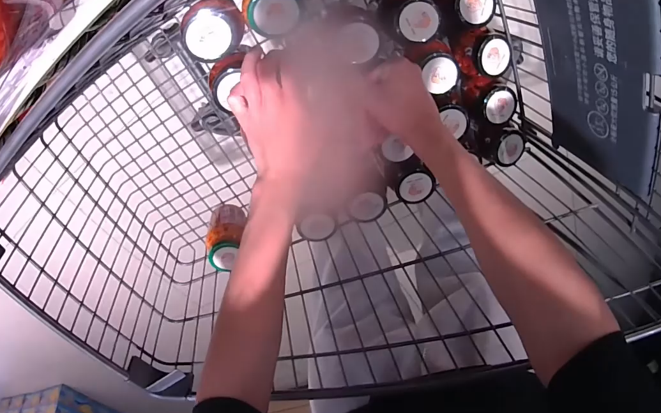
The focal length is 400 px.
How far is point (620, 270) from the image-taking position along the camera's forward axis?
1.235ft

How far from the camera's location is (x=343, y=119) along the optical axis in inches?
21.65

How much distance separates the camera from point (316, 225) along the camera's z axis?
0.56 metres

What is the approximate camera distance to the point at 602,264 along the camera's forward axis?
0.40 m

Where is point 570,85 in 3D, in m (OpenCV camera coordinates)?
(0.264, -0.132, 0.359)

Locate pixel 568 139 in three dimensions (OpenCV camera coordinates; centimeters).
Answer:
(29.5, -8.4, 41.9)

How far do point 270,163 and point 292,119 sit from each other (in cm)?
5.2

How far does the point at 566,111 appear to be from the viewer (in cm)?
39.2

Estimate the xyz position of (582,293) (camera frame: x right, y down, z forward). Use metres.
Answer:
(0.175, 0.059, 0.227)

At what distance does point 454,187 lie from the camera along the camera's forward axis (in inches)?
13.13

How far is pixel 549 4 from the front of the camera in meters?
0.31

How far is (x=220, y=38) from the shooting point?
1.209 feet

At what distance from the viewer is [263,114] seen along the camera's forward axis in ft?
1.29

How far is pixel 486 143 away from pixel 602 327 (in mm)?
368

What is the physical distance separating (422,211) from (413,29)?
25.2 cm
